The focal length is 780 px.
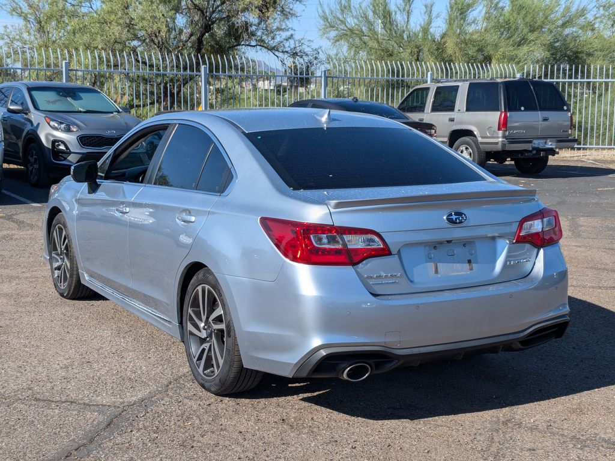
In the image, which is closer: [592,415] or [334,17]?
[592,415]

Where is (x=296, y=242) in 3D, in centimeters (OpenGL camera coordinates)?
(-5, -6, -372)

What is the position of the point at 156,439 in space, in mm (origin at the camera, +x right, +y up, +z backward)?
(-733, -1012, -3781)

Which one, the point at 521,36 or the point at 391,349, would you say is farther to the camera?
the point at 521,36

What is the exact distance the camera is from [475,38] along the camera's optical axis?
29.7 m

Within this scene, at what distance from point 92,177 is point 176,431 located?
249cm

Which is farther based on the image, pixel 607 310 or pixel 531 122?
pixel 531 122

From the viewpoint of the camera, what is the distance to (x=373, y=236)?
3.72 meters

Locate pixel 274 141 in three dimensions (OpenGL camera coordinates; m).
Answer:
(-0.19, 0.51, -4.49)

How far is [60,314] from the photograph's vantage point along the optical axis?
6043 mm

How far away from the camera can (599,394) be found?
14.5 ft

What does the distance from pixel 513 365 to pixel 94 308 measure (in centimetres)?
328

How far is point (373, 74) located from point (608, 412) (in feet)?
66.3

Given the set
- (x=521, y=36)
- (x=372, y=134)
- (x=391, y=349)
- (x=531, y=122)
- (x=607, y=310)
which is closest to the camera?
(x=391, y=349)

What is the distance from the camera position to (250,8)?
2614 centimetres

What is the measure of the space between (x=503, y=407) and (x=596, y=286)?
10.7 feet

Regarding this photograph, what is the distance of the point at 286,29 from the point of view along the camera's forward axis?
2762cm

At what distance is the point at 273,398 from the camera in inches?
170

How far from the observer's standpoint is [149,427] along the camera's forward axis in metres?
3.91

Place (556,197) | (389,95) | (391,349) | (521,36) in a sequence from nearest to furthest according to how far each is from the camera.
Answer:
(391,349) < (556,197) < (389,95) < (521,36)

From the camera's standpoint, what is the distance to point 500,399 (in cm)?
434

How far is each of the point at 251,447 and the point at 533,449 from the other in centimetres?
133

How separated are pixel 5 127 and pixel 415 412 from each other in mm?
12058
